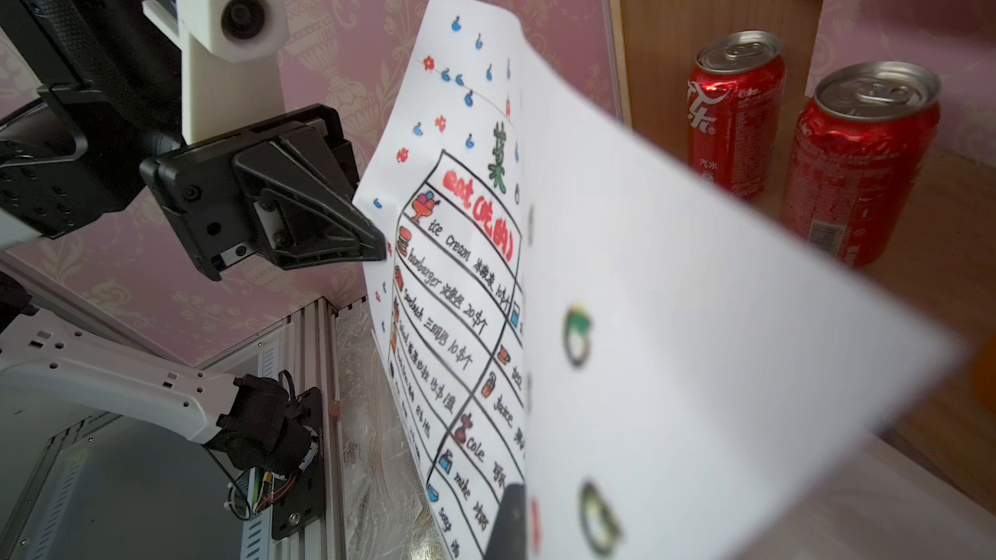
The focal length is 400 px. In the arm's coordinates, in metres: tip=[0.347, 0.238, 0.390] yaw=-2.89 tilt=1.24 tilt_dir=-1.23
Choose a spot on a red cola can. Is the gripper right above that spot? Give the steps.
Red cola can: pixel (734, 91)
Going straight down, the gripper lands: below the picture
Gap right in the picture ≈ 0.140 m
Gap up in the picture ≈ 0.254 m
Picture right, in the arm's axes = (cos(yaw), sin(yaw)) = (cos(-2.89), sin(-2.89)) = (-0.969, -0.249)
Picture up, in the arm's axes = (-sin(yaw), cos(yaw)) = (0.249, -0.969)
Move = gap right × picture right + gap up × picture up = 0.140 × (-0.969, -0.249) + 0.254 × (0.249, -0.969) = (-0.072, -0.281) m
Target = tip + move = (0.347, 0.238) + (-0.072, -0.281) = (0.275, -0.043) m
Distance to move = √((-0.072)² + (-0.281)²) = 0.290 m
Lined up (within 0.02 m)? 0.290 ≥ 0.02, so no
